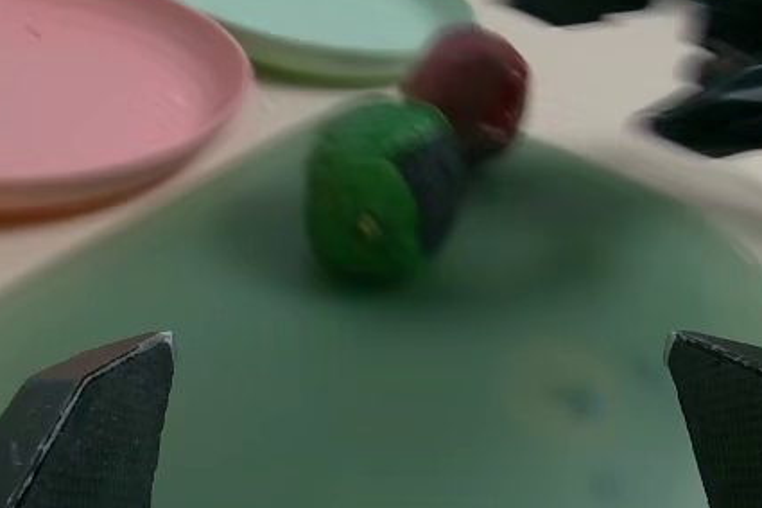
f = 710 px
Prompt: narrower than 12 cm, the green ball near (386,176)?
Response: yes

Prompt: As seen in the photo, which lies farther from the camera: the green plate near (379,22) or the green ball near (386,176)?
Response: the green plate

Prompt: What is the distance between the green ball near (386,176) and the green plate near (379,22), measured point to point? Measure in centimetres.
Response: About 27.1 cm, straight-line.

